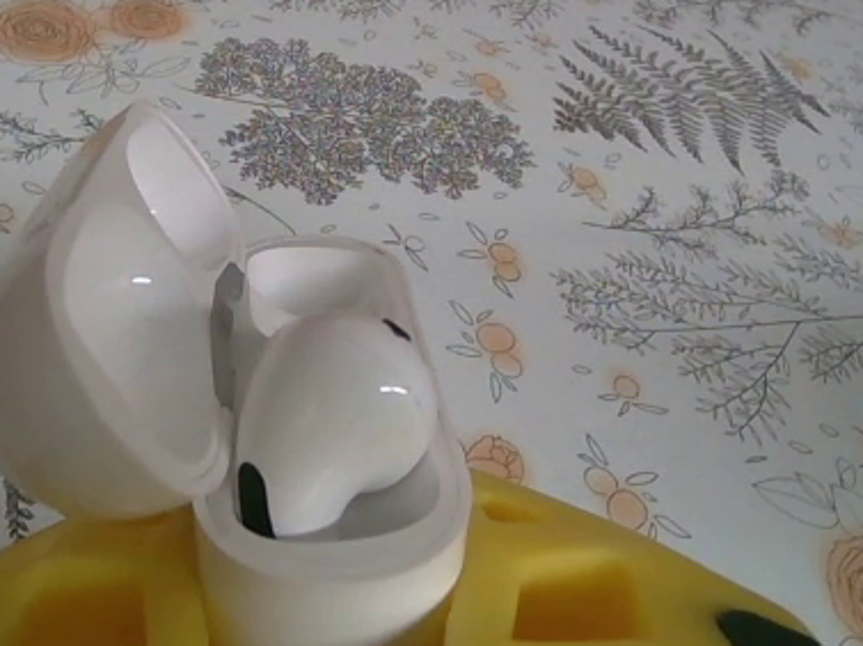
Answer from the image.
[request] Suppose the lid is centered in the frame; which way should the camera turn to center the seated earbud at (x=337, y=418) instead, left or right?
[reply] right
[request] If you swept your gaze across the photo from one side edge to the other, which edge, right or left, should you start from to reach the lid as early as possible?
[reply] left
